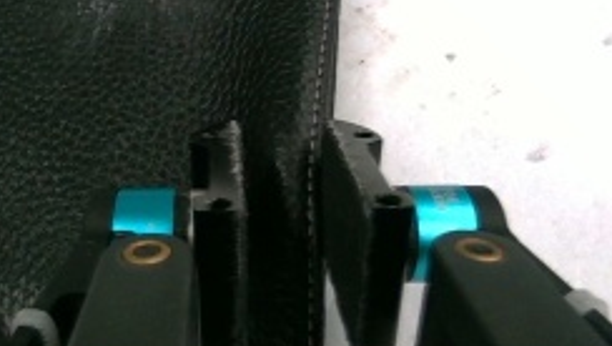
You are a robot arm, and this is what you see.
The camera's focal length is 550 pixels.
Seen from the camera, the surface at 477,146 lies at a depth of 12.9 cm.
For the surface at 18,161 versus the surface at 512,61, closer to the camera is the surface at 18,161.
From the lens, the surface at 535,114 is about 13.3 cm away.
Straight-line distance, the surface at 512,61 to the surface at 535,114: 1.5 cm.
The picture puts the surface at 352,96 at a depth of 13.6 cm.
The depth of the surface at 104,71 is 12.4 cm.
